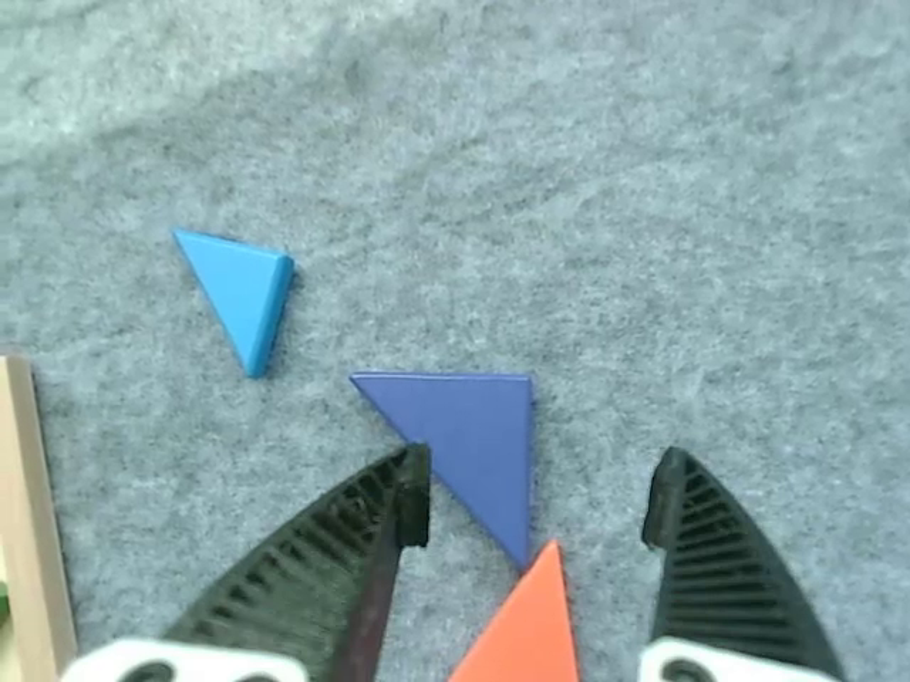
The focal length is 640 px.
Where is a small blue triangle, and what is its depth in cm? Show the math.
Position in the image: (245, 280)
Edge pixels: (212, 306), (293, 263)
Span in the image = √((293 − 212)² + (306 − 263)²) = 92 px
True span ≈ 2.4 cm
Distance = focal length × true span ÷ span in the image = 640 × 2.4 ÷ 92 = 16.7 cm
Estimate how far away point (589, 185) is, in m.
0.175
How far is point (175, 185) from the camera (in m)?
0.188
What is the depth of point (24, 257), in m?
0.190
